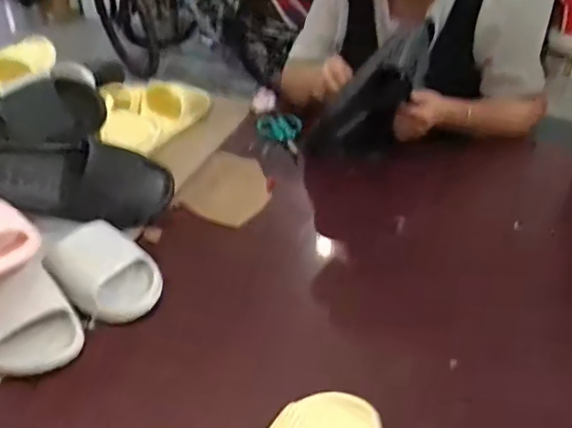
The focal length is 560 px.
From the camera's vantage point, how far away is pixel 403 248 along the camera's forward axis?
1157mm

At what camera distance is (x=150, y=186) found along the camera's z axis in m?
0.816

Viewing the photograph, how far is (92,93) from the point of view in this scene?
0.851m

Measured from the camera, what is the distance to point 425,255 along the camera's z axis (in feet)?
3.743

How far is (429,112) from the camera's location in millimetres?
940

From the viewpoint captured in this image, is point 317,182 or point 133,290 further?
point 317,182

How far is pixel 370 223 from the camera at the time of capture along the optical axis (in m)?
1.135

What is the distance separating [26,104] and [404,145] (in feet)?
2.074

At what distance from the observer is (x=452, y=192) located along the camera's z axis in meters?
1.124

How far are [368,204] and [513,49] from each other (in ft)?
1.274

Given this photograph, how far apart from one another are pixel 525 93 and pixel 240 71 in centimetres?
202.9

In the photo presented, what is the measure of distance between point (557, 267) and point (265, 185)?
1.801 feet

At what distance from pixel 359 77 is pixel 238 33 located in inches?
80.80

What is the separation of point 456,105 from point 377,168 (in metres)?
0.180

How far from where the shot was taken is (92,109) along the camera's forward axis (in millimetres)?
844

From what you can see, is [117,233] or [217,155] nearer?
[117,233]

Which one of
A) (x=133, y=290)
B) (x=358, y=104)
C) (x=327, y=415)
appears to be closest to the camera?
(x=327, y=415)

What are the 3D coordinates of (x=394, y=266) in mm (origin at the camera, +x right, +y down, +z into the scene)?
(224, 108, 1151)

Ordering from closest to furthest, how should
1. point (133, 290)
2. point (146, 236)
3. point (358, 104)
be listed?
point (133, 290) → point (146, 236) → point (358, 104)

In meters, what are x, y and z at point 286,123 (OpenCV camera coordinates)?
(0.002, -0.170, 1.046)

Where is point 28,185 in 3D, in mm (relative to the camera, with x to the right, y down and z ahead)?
(-356, -39, 771)

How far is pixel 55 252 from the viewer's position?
67.9 centimetres

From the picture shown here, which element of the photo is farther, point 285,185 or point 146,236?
point 285,185
